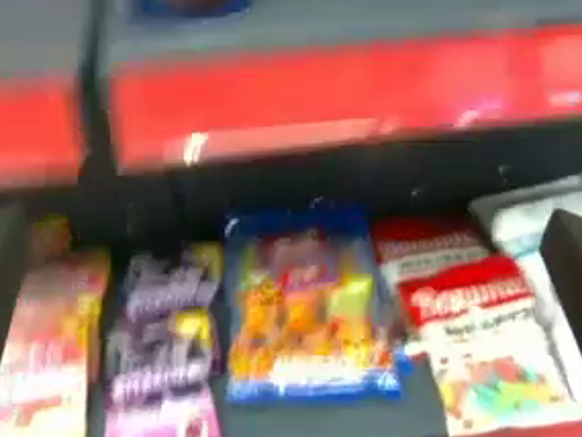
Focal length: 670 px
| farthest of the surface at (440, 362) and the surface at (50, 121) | the surface at (440, 362) |
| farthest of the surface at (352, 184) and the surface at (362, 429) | the surface at (352, 184) |
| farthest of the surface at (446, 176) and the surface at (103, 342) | the surface at (446, 176) |
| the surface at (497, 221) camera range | 0.711 m |
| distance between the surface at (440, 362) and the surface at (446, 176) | 0.243 m |
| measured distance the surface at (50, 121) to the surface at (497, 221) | 0.533 m |
